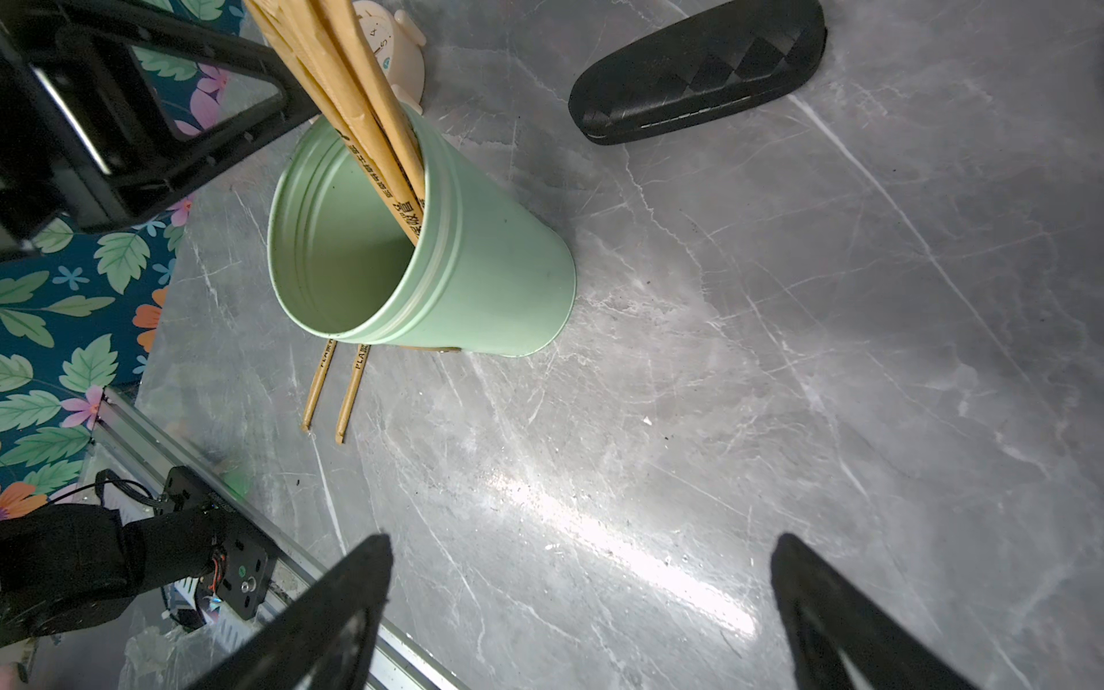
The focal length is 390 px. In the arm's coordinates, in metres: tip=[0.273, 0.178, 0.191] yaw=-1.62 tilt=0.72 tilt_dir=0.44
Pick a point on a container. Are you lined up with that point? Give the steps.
Container: pixel (478, 268)
Going straight down, the gripper lands at: (670, 460)
Error right in the image ≈ -0.074 m
Error up in the image ≈ 0.095 m
Image right, in the arm's axes = (cos(yaw), sin(yaw)) = (cos(-1.62), sin(-1.62)) = (-0.049, -0.999)
Image up, in the arm's axes = (-sin(yaw), cos(yaw)) = (0.999, -0.049)
Move = error right × image right + error up × image up = -0.074 × (-0.049, -0.999) + 0.095 × (0.999, -0.049) = (0.099, 0.069) m
Target = tip + move = (0.273, 0.178) + (0.099, 0.069) = (0.372, 0.247) m
Distance to move = √(0.099² + 0.069²) = 0.121 m
Lined up (within 0.02 m)? 0.121 ≥ 0.02, so no
